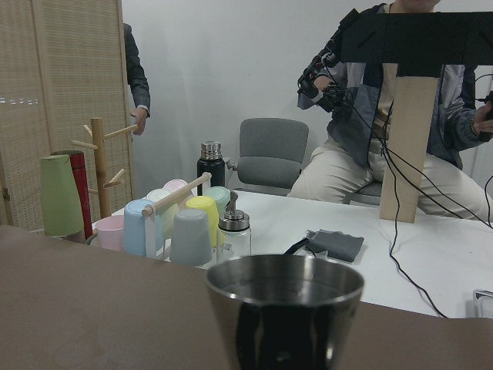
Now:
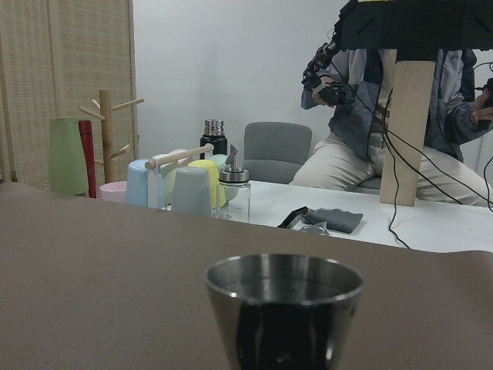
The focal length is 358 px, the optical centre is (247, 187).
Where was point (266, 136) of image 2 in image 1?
[262, 132]
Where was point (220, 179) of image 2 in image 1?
[220, 227]
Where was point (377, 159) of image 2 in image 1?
[375, 165]
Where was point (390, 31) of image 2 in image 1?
[391, 46]
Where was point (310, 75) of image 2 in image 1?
[306, 85]
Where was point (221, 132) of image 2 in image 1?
[218, 156]
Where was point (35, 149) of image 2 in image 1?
[26, 161]
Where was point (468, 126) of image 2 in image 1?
[468, 135]
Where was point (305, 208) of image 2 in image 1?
[306, 239]
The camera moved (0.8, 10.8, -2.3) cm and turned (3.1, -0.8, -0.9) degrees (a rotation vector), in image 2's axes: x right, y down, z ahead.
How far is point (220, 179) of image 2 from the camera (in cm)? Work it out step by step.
Match in image 1: (220, 227)
Lens distortion: small
Corrected for the turn = (220, 227) rotated by (-3.1, 0.8, 0.9) degrees = (224, 246)
Disparity in y = 246 − 179 = 67 px
Pixels from centre = 246 − 187 = 59 px
Depth = (focal length × move down − pixels from centre × move ahead) / disparity = (358 × 10.8 − 59 × (-2.3)) / 67 = (3866.4 − (-135.7)) / 67 = 4002.1 / 67 = 59.7 cm
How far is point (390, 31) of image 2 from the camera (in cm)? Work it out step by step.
Match in image 1: (391, 46)
Lens distortion: small
Corrected for the turn = (391, 46) rotated by (-3.1, 0.8, 0.9) degrees = (396, 69)
Disparity in y = 69 − 31 = 38 px
Pixels from centre = 69 − 187 = -118 px
Depth = (focal length × move down − pixels from centre × move ahead) / disparity = (358 × 10.8 − (-118) × (-2.3)) / 38 = (3866.4 − 271.4) / 38 = 3595 / 38 = 94.6 cm
